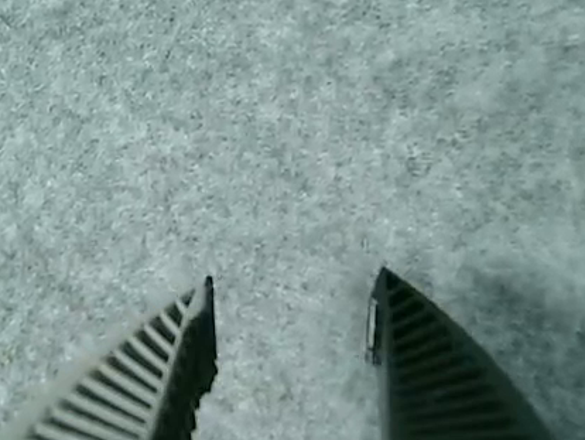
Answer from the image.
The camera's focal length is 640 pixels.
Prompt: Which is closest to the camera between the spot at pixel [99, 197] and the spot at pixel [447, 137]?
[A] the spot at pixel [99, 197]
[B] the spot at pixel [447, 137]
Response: B

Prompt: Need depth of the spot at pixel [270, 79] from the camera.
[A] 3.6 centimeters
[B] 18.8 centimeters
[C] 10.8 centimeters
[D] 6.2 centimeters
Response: B

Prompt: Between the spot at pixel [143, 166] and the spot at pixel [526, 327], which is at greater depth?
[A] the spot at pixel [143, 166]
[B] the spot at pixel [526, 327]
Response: A

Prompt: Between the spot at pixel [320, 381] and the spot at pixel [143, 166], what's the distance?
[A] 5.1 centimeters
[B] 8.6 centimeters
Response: B

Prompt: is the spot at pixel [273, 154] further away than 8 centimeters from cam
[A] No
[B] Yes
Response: B

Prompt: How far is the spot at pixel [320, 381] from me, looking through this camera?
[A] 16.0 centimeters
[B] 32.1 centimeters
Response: A

